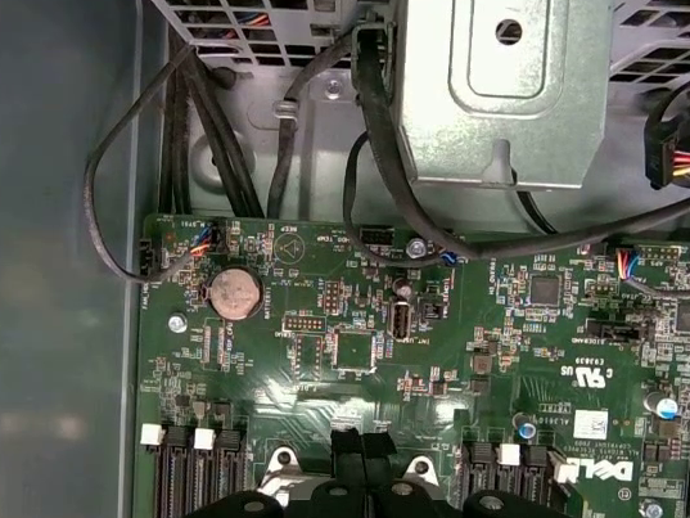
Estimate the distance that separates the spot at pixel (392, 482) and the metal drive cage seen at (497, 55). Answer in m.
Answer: ~0.103m
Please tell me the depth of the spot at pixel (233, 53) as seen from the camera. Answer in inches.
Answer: ~7.6in
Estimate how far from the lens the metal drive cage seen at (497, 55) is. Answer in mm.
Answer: ~119mm
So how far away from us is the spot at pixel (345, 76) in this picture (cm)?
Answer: ~21.1cm
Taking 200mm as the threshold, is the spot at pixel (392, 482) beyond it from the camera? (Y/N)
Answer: N
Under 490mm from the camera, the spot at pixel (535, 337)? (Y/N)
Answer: Y
